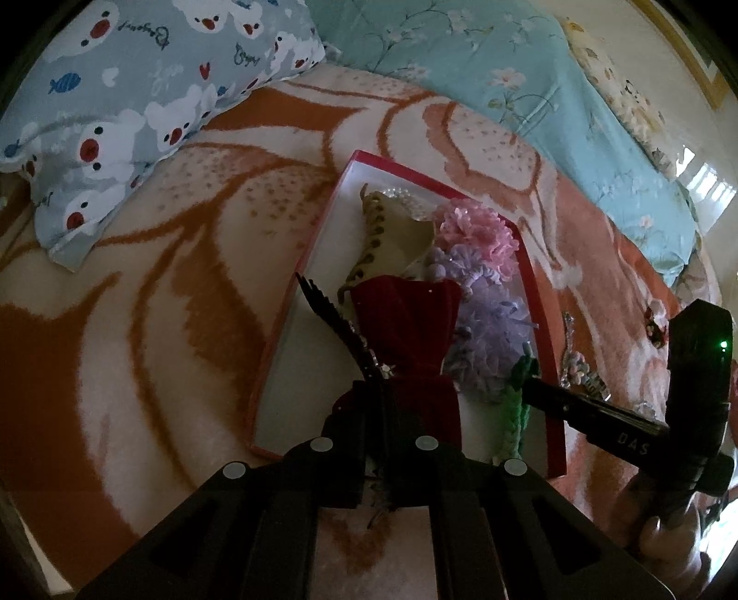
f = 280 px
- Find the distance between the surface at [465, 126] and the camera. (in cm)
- 40.6 centimeters from the camera.
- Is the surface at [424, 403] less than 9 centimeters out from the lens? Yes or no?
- No
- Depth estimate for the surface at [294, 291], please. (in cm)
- Approximately 16.8 centimeters.
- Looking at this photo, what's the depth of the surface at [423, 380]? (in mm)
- About 162 millimeters from the camera.
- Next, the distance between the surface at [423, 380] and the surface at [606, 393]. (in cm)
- That's roughly 27.3 centimeters.
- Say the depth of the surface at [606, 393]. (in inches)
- About 10.0 inches from the camera.
